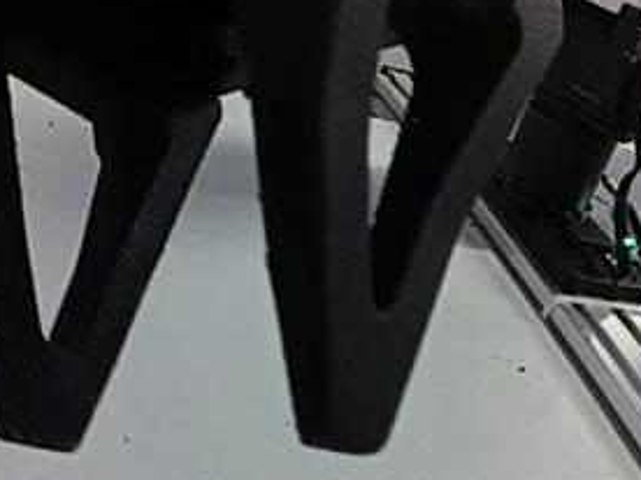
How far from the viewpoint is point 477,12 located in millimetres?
112

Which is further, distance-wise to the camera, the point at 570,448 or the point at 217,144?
the point at 217,144

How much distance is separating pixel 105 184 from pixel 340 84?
0.07m

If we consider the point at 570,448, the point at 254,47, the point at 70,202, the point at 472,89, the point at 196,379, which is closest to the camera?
the point at 254,47

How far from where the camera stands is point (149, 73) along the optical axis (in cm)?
14.0

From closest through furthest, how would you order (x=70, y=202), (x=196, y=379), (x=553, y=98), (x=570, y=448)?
(x=196, y=379) → (x=570, y=448) → (x=70, y=202) → (x=553, y=98)

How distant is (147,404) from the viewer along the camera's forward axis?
0.27m

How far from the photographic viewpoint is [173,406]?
27.2 cm

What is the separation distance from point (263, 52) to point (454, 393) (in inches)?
10.73

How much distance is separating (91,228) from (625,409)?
29.3 cm

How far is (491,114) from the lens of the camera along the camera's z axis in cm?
10.9

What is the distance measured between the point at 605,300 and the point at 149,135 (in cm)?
34.9

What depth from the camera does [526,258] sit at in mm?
444

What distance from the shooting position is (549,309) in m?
0.41

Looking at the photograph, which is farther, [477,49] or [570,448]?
[570,448]

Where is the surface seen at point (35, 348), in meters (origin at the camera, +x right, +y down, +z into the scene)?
(-0.040, 0.015, 0.106)

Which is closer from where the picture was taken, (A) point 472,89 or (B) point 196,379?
(A) point 472,89

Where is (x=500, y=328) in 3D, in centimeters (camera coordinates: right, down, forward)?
(9.1, 4.4, 39.1)

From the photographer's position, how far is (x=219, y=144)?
483mm

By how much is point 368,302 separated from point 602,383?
0.32 metres

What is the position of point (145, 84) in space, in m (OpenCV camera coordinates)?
(-0.031, -0.028, 0.139)

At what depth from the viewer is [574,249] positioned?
1.487 ft

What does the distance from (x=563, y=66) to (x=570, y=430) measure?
0.22 metres
